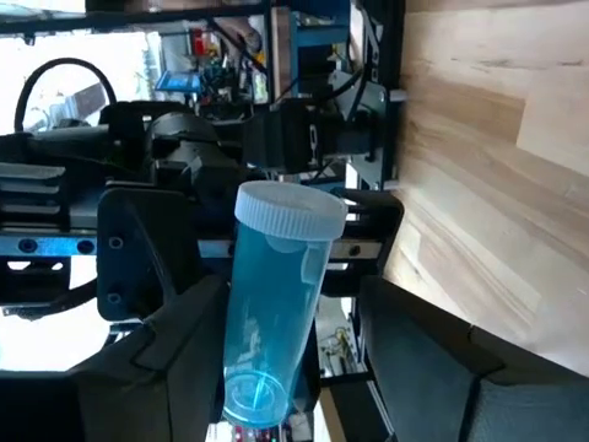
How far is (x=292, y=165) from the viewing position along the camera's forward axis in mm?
476

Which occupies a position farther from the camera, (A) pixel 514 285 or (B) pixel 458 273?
(B) pixel 458 273

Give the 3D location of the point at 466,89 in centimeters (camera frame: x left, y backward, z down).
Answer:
(-14.1, -33.8, -10.9)

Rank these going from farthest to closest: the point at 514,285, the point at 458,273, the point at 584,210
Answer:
the point at 458,273 → the point at 514,285 → the point at 584,210

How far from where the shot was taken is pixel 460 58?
1.119ft

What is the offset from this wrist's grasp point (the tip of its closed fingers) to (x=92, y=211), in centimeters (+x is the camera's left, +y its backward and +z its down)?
(7.9, -3.6, -2.3)

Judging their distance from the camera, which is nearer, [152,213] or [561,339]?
[152,213]

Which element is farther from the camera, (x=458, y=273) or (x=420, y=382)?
(x=458, y=273)

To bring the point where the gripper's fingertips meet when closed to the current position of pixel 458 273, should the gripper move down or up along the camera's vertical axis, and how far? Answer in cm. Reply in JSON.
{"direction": "down", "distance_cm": 2.9}

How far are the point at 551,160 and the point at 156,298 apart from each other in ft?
0.826

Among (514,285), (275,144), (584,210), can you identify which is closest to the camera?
(584,210)

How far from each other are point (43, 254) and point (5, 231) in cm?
1.5

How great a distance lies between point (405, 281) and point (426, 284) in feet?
0.189

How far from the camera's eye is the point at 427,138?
16.21 inches

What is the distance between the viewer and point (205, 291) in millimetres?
89

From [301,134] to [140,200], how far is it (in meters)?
0.361

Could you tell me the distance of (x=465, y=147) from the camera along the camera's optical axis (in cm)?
34.9

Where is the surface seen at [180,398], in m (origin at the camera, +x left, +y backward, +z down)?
(0.018, -0.061, 0.028)

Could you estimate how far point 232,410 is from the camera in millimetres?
104

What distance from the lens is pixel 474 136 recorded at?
336 millimetres

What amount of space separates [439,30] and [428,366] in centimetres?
37.0

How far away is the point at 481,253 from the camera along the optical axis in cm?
34.4

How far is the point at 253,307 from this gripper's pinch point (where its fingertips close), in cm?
1.9

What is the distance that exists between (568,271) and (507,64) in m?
0.146

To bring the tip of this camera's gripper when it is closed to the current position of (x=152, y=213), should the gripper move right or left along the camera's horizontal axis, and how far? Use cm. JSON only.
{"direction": "left", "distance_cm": 4.8}

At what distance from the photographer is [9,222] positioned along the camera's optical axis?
136mm

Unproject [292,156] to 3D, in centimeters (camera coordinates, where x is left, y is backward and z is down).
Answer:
(0.3, -47.3, -7.6)
